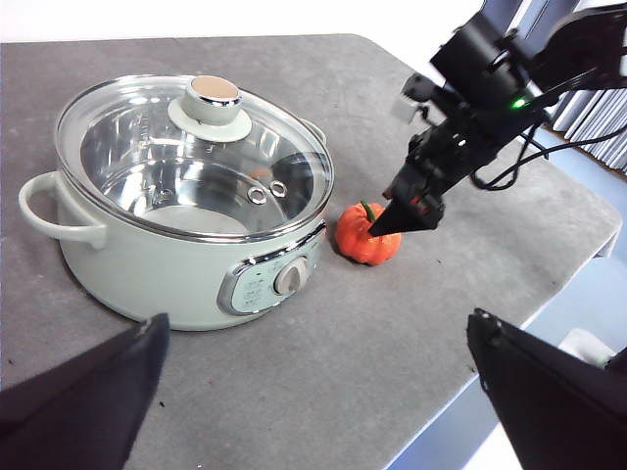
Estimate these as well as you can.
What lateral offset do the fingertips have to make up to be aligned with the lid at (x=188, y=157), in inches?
5.7 inches to the left to line up with the lid at (x=188, y=157).
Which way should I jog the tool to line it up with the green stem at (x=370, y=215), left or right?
Right, no doubt.
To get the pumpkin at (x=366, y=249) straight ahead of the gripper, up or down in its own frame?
In the gripper's own frame, pointing straight at the pumpkin at (x=366, y=249) requires the gripper to move down.
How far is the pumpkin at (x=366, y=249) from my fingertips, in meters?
It's 0.403 meters.
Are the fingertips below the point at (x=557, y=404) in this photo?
No.
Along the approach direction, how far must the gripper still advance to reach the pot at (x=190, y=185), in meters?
Still 0.384 meters.
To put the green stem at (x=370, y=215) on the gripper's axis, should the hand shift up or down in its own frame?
In the tool frame, pointing straight at the green stem at (x=370, y=215) requires the gripper to move down.
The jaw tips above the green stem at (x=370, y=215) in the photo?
No.
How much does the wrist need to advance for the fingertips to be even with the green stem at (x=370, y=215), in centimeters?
39.1 centimeters.
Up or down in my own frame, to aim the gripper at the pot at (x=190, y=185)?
In the gripper frame, the vertical direction toward the pot at (x=190, y=185) is down.
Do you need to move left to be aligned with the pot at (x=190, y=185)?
yes
